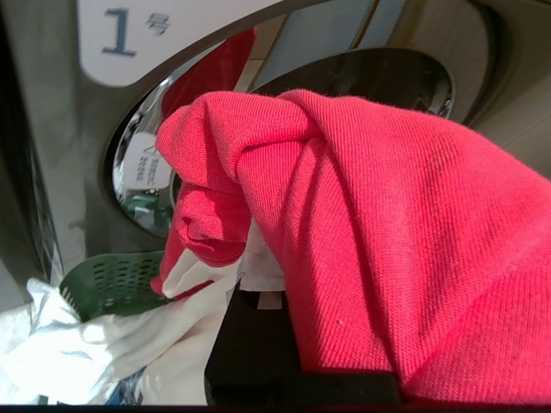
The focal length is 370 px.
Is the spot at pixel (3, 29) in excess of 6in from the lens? yes
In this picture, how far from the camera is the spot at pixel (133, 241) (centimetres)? 59.9cm
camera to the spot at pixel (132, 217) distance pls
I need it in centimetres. 50.5cm
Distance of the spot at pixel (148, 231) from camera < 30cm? no
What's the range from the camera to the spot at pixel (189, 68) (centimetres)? 30.1cm
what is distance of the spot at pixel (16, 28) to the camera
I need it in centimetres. 24.4cm
